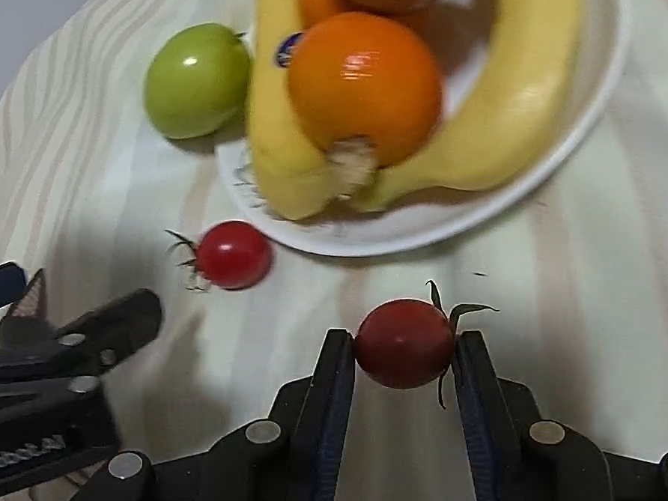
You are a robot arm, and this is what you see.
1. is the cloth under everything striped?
yes, it has stripes
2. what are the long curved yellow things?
they're bananas.
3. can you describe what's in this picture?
a black gripper is holding a small red tomato over a striped cloth, with another tomato, a round green fruit and a white plate of bananas and oranges nearby.
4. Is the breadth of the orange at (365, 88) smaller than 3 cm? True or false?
false
